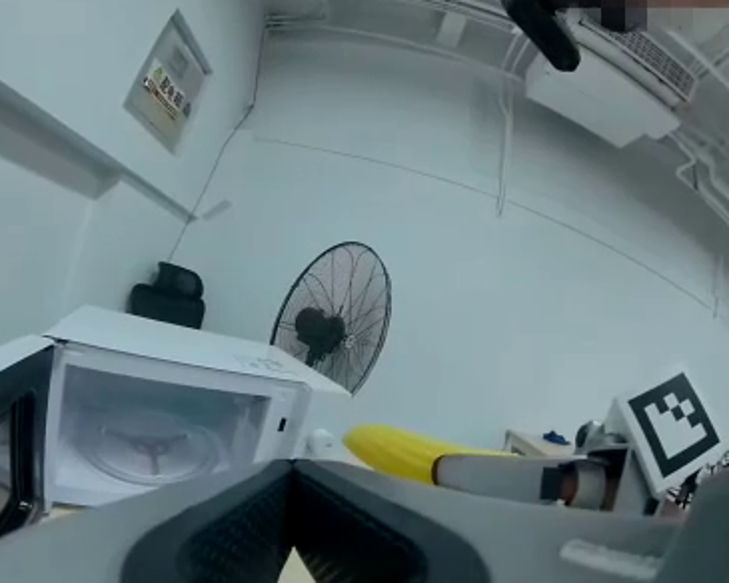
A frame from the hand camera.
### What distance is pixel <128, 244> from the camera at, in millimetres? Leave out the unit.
1111

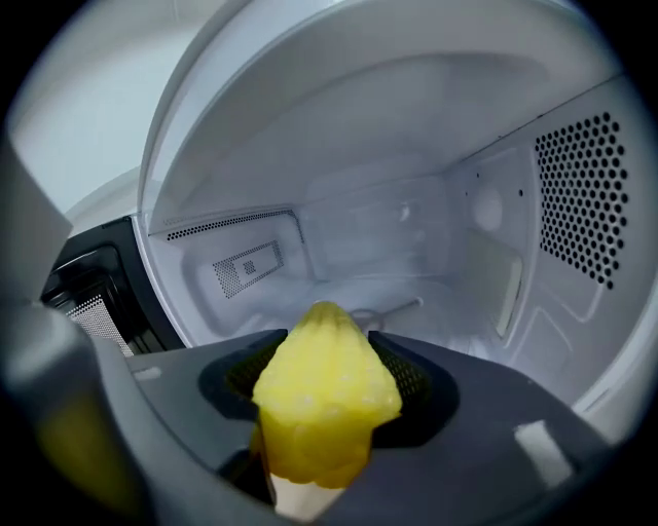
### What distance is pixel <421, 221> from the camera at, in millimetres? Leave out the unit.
238

